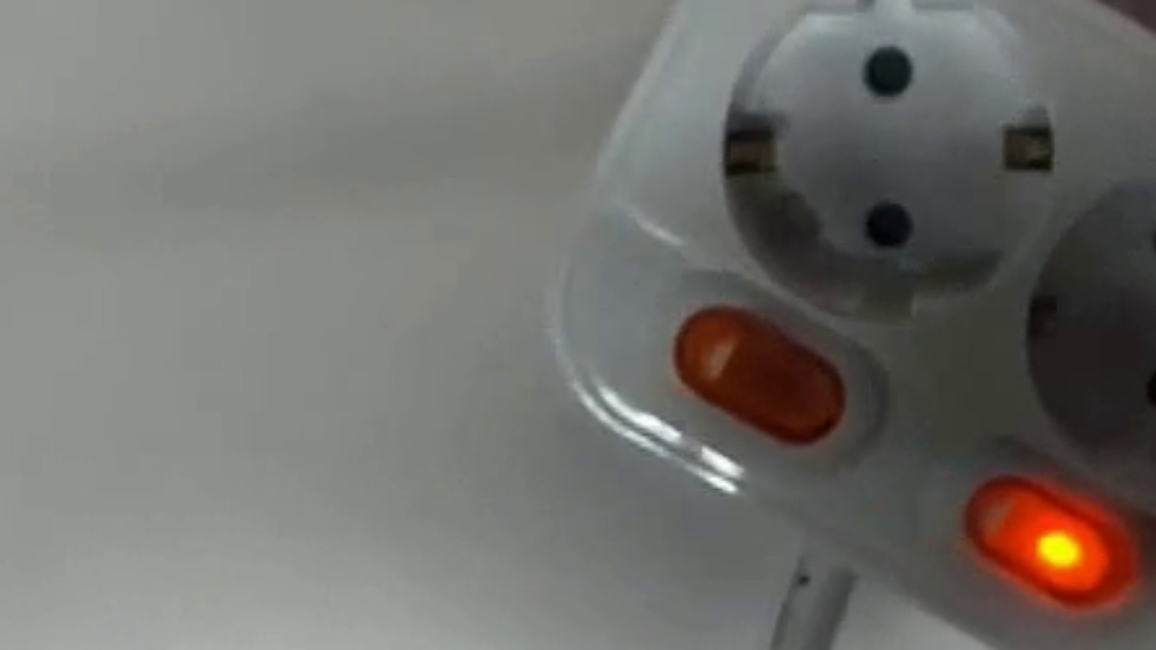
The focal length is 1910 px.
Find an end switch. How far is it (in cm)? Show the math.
Position in the image: (760, 374)
Edge pixels: (679, 325), (840, 422)
Size in pixels = sqrt((840 - 679)**2 + (422 - 325)**2) = 188 px
True size ~ 2.4 cm
Depth = focal length * true size / size in pixels = 1910 * 2.4 / 188 = 24.4 cm
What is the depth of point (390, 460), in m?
0.289
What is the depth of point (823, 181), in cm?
25.0
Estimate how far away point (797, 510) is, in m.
0.249
